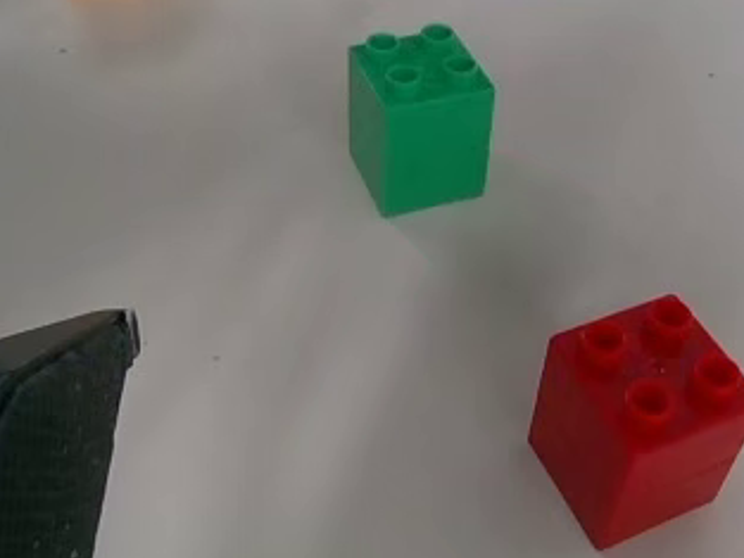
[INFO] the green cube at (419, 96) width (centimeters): 4
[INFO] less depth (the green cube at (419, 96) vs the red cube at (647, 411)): red cube
